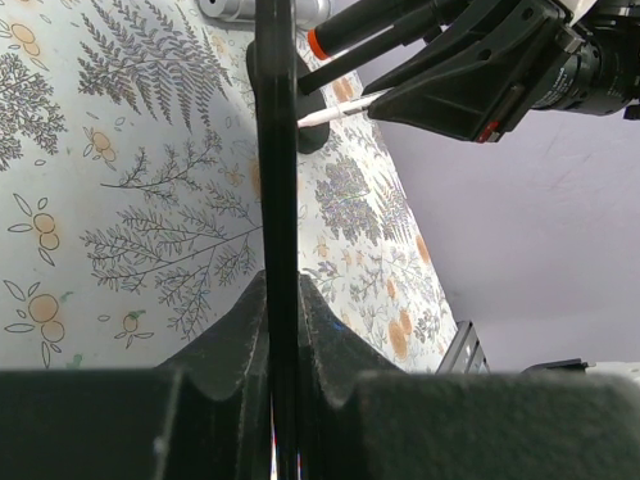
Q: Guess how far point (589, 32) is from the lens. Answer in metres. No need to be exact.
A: 0.36 metres
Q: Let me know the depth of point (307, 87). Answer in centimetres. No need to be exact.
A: 45 centimetres
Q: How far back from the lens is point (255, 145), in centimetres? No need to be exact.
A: 39 centimetres
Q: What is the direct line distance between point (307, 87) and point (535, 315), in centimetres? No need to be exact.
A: 49 centimetres
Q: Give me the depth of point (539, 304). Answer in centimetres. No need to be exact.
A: 73 centimetres
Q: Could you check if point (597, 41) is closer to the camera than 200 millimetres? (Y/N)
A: N
